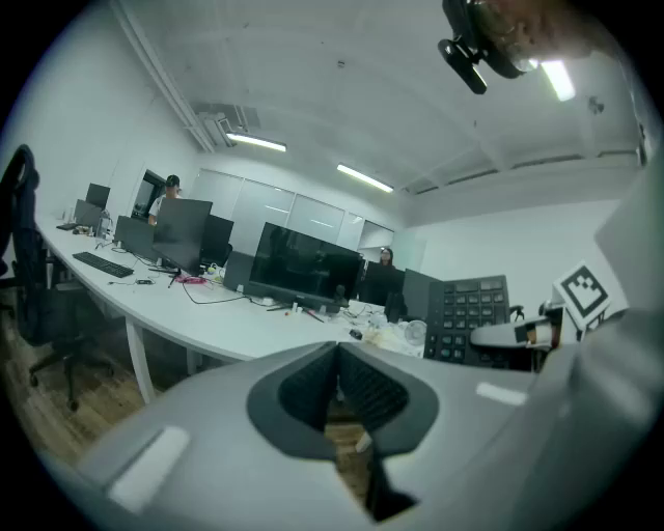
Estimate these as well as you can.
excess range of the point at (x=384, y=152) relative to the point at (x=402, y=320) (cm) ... 160.2
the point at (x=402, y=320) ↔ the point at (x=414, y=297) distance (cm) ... 24.6
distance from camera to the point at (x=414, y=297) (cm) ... 116.1
